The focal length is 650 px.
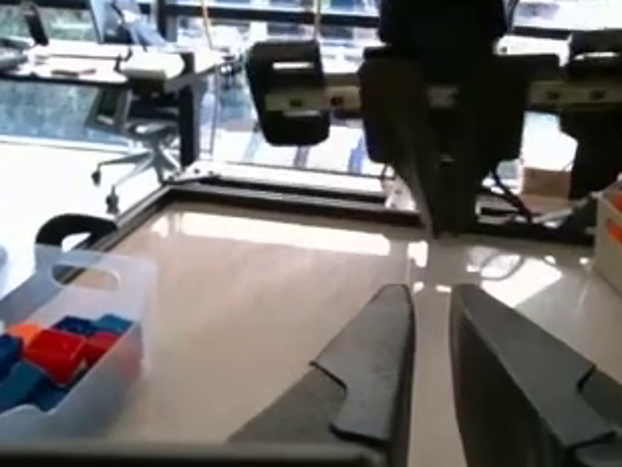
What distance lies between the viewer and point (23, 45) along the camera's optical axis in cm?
253.0

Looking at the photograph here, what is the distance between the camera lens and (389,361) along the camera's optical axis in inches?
3.03

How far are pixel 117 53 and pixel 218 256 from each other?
1935mm

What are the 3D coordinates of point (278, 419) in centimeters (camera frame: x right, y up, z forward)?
(-0.3, -1.8, 6.5)

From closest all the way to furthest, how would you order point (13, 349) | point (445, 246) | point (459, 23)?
point (459, 23)
point (13, 349)
point (445, 246)

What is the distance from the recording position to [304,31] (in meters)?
3.54

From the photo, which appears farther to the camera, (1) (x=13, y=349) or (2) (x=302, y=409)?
(1) (x=13, y=349)

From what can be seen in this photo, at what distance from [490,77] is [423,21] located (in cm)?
4.0

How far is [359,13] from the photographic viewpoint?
134.85 inches

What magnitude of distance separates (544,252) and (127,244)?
18.57 inches

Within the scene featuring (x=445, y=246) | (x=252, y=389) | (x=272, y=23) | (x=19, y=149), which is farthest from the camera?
(x=19, y=149)

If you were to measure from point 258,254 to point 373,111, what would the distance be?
442mm

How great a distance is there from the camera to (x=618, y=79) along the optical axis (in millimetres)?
292

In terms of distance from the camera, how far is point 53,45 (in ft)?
8.35

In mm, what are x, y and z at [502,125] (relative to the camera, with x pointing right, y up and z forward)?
(86, 48, 287)

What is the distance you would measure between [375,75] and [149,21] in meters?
3.63

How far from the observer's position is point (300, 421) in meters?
0.06

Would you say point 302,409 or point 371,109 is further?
point 371,109

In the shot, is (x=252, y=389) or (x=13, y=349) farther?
(x=252, y=389)

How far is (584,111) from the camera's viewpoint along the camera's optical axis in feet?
1.00

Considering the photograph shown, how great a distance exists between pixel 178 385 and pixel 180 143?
82.49 inches

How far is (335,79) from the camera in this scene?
0.31 meters

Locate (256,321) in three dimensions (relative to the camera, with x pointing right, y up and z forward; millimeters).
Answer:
(-47, -78, 589)
